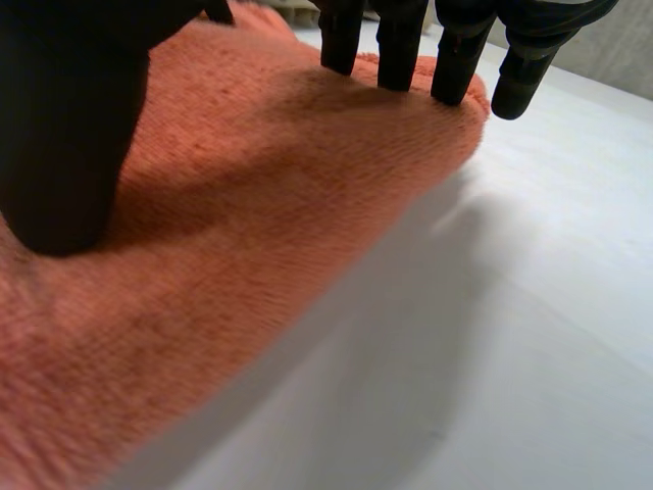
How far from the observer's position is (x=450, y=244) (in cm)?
17.1

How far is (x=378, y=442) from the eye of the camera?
10.1 cm

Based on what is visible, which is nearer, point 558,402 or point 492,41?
point 558,402

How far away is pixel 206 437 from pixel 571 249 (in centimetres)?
17.3

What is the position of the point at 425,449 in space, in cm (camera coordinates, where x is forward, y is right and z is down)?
(10.1, 2.6, 5.3)

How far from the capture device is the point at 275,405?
4.27 inches

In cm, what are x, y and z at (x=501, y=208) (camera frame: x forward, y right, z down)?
(20.2, 9.0, -1.7)

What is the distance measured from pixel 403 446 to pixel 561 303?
93mm

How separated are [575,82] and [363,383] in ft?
1.850

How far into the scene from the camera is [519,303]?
0.149 meters

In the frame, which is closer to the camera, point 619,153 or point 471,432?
point 471,432

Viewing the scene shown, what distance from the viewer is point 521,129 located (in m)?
0.306

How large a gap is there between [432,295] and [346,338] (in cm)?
3.9

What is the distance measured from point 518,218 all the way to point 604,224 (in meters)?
0.052

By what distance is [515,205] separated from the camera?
0.207m

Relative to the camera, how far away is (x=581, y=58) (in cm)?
56.5

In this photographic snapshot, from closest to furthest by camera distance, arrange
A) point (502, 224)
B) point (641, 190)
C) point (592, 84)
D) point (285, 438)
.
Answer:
point (285, 438), point (502, 224), point (641, 190), point (592, 84)

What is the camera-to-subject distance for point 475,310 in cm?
14.2

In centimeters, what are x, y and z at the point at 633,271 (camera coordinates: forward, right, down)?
(18.0, 14.0, 1.3)

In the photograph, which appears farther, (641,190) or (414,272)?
(641,190)

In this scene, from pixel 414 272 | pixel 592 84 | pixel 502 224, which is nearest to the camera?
pixel 414 272

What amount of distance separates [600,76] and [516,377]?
607 millimetres

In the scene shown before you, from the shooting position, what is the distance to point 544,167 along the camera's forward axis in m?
0.253
